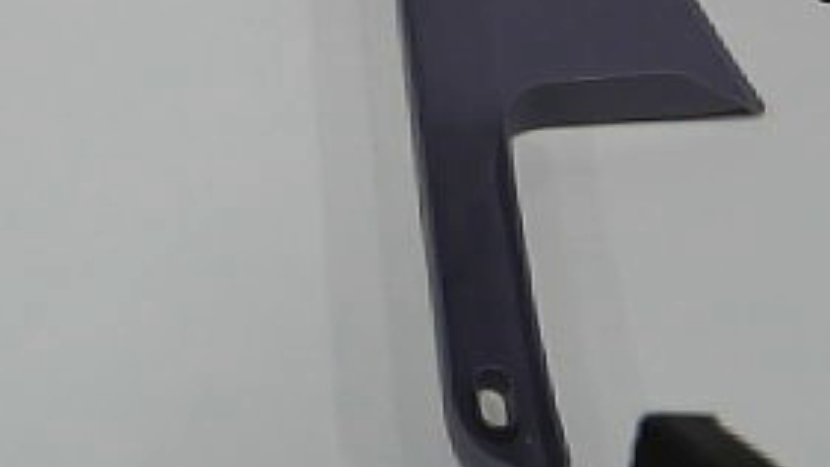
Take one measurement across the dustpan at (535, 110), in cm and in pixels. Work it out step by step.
Actual size ~ 10.8 cm
Edge pixels: (414, 125), (751, 85)
Apparent size = sqrt((751 - 414)**2 + (125 - 85)**2) = 339 px
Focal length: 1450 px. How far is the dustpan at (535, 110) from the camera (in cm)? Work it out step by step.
Depth = focal length * actual size / apparent size = 1450 * 10.8 / 339 = 46.2 cm
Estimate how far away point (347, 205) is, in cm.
44.6
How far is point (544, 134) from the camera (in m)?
0.460
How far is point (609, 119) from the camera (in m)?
0.462
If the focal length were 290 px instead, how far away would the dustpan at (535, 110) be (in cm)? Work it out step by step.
Depth = focal length * actual size / apparent size = 290 * 10.8 / 339 = 9.2 cm
